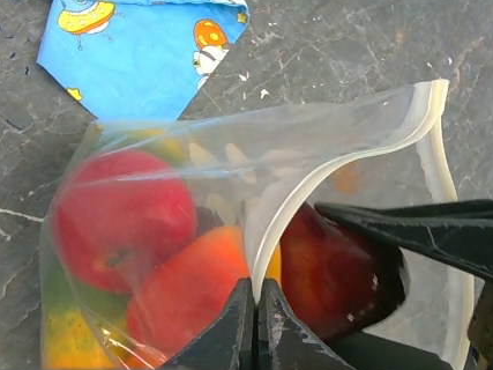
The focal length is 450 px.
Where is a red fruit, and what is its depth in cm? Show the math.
Location: (124, 215)
Edges: (63, 263), (173, 170)
Size in pixels = sqrt((173 - 63)^2 + (263 - 170)^2) = 144 px
Physical size: about 7.9 cm
Depth = focal length * physical size / size in pixels = 450 * 7.9 / 144 = 24.7 cm
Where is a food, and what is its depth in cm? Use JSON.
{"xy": [182, 296], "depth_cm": 21.3}
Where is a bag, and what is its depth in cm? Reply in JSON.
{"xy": [167, 212], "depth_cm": 22.9}
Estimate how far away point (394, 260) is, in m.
0.169
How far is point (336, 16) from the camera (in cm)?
50.0
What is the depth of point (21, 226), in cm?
31.0
